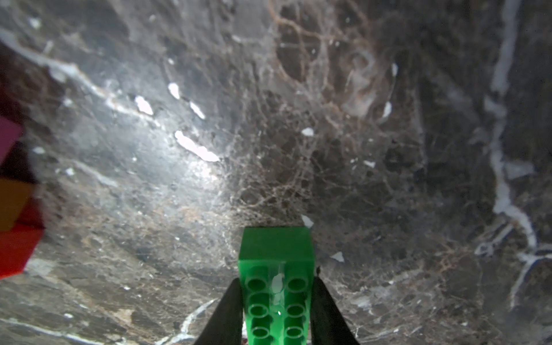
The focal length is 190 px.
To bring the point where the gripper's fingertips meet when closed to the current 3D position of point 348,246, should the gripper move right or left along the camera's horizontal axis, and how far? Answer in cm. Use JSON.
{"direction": "right", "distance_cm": 3.8}

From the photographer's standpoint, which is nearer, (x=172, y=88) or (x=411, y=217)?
(x=172, y=88)

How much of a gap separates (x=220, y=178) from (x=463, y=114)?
97mm

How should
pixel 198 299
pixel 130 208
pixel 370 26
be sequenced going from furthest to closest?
pixel 198 299 → pixel 130 208 → pixel 370 26

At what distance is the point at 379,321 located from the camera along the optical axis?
12.9cm

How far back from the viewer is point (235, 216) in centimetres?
9.2

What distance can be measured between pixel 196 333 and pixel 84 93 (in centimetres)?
14.7

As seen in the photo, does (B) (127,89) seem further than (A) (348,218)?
No

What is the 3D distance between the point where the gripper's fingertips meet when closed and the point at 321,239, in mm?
32

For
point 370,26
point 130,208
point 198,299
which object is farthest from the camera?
point 198,299

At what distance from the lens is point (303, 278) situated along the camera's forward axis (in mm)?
79

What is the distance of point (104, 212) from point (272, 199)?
3.12 inches

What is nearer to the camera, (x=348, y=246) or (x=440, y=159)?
(x=440, y=159)

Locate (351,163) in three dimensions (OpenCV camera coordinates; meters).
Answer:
(0.033, -0.005, 0.081)

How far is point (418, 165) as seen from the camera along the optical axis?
8.1cm

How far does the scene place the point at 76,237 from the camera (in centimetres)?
9.7

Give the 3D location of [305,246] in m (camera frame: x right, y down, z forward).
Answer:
(0.014, 0.028, 0.084)

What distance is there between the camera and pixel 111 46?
0.206ft

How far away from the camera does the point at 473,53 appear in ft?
0.210

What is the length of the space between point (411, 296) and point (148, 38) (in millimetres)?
176

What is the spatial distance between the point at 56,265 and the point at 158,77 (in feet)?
0.386

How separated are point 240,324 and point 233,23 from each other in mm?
109

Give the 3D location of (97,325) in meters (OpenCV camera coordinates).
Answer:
(-0.119, 0.093, 0.131)

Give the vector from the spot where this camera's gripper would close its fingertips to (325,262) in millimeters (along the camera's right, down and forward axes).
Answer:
(28, -8, 10)

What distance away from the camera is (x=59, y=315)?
0.125 meters

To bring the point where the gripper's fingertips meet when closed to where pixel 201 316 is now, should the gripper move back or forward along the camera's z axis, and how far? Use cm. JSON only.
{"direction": "forward", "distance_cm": 3.1}

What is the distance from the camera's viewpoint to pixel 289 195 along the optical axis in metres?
0.087
